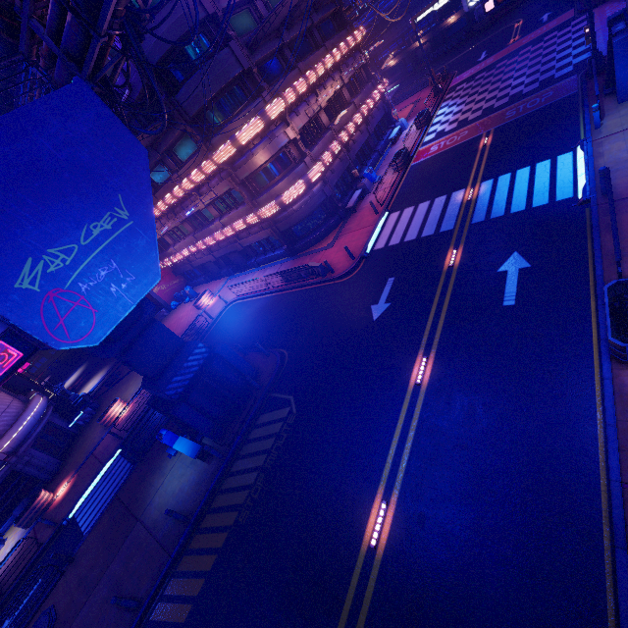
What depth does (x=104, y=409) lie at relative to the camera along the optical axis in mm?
28344

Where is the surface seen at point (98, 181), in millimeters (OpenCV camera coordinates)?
(-7310, -4512, 10656)

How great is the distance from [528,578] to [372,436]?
515cm

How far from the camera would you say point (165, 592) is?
11.5 m

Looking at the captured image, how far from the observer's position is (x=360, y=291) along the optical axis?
1731cm

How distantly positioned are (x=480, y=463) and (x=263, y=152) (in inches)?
839

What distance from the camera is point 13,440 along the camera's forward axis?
22906 mm

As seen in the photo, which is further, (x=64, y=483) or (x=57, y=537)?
(x=64, y=483)

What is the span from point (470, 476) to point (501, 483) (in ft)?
2.42

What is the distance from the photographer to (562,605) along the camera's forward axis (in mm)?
6016

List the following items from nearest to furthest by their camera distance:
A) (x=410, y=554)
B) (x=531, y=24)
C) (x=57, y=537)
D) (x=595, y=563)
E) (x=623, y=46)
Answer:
1. (x=595, y=563)
2. (x=410, y=554)
3. (x=623, y=46)
4. (x=57, y=537)
5. (x=531, y=24)

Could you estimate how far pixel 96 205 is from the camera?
10.6 meters

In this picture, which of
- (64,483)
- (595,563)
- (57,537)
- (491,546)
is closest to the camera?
(595,563)

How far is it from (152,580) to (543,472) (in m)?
14.0

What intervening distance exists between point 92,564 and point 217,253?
80.2 ft

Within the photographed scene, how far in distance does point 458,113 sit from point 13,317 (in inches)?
1283

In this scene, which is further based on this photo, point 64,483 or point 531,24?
point 531,24

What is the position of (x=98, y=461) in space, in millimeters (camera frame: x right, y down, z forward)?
(-14951, 10251, 21797)

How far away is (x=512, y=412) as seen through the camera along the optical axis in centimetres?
879

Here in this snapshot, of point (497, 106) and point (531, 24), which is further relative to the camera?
point (531, 24)

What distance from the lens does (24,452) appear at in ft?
77.8

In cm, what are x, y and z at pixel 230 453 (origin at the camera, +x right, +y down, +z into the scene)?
(-382, 637, 1430)

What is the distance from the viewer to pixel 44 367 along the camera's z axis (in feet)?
227
